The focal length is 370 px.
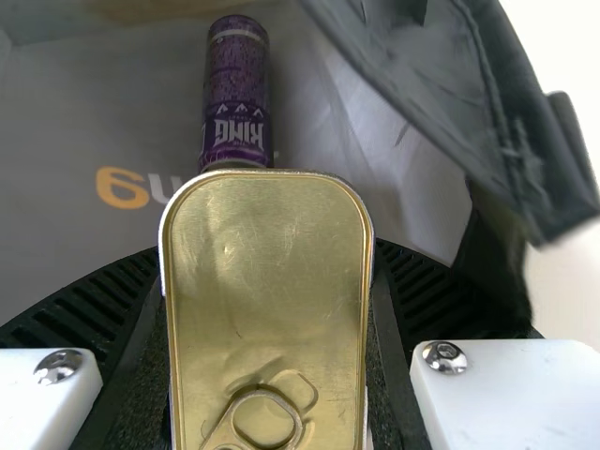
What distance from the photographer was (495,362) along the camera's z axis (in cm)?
6.1

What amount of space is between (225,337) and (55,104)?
35.9 cm

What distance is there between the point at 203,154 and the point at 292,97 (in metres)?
0.113

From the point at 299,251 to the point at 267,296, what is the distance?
15 millimetres

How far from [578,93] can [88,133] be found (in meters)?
0.411

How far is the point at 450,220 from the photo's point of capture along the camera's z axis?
0.910 feet

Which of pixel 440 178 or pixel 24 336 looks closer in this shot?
pixel 24 336

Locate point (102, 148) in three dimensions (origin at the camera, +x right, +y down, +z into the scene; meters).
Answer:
(-0.176, -0.067, 0.325)

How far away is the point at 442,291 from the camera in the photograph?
8.7 cm

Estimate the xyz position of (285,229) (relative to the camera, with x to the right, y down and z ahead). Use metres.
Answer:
(-0.004, 0.001, 0.096)

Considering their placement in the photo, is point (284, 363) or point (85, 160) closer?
point (284, 363)

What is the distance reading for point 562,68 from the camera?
0.933 ft

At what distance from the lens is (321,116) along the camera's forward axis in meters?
0.327

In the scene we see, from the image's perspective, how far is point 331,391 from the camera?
0.101 m

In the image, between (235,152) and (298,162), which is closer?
(235,152)

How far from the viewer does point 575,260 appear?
0.261 m

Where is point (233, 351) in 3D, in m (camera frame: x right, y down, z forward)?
(-0.018, 0.034, 0.098)

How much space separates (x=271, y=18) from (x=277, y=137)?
154 millimetres

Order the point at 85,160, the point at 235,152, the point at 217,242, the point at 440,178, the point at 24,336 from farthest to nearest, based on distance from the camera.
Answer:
the point at 85,160 → the point at 440,178 → the point at 235,152 → the point at 217,242 → the point at 24,336

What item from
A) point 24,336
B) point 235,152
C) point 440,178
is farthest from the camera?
point 440,178

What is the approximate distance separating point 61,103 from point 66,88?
0.019m

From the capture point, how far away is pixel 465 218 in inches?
10.67

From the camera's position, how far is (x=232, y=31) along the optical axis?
0.316 metres
